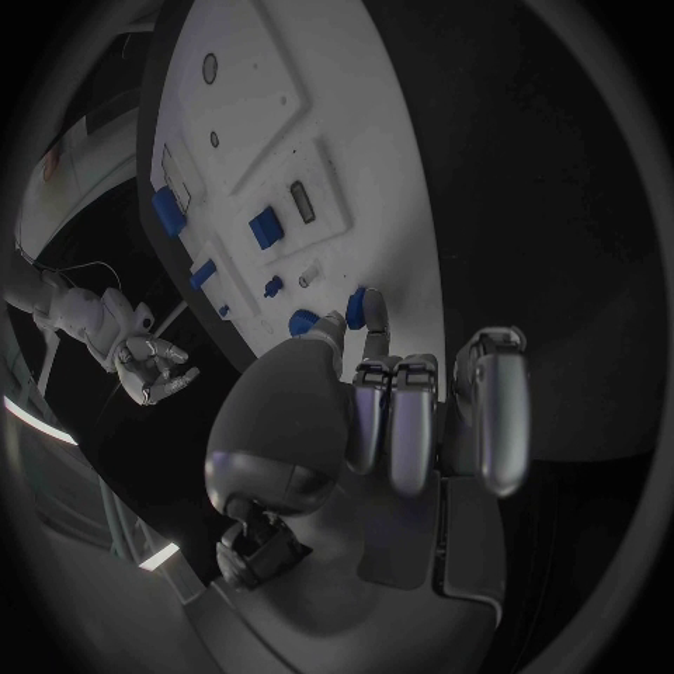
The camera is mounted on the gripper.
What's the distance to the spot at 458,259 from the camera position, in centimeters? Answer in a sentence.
Relative to the camera, the spot at 458,259 sits at a depth of 10.7 cm.

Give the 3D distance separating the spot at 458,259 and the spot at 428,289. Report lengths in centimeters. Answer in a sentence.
The segment joining the spot at 458,259 and the spot at 428,289 has a length of 2.7 cm.

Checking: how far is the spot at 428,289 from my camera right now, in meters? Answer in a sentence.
Along the camera's viewing axis, the spot at 428,289 is 0.124 m out.

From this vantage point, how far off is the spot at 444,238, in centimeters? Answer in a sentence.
The z-distance from the camera to the spot at 444,238 is 10.4 cm.

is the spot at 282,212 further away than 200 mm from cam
no

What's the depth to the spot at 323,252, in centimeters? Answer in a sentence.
The spot at 323,252 has a depth from the camera of 15.0 cm.

